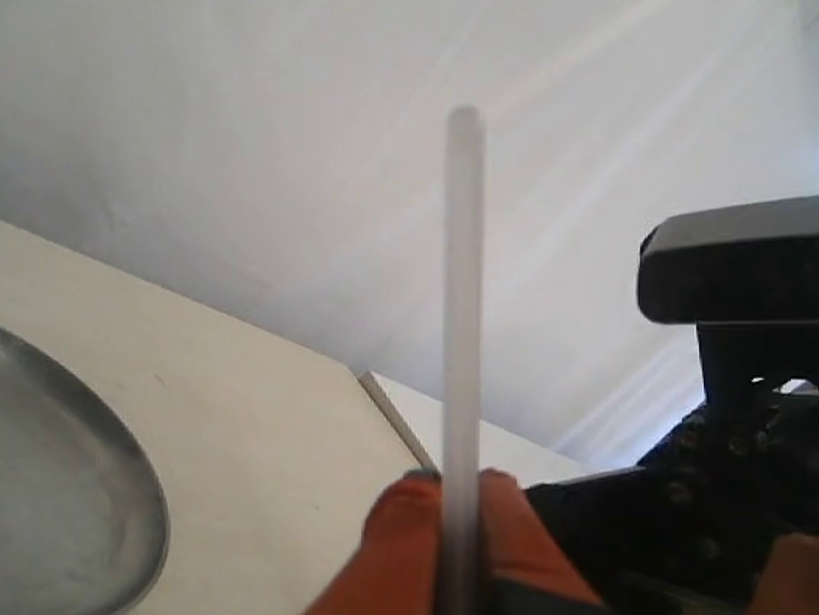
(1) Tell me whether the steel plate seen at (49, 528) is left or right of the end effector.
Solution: left
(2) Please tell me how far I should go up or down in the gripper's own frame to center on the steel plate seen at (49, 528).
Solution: down: 203mm
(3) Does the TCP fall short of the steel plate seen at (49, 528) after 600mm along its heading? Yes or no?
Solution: no
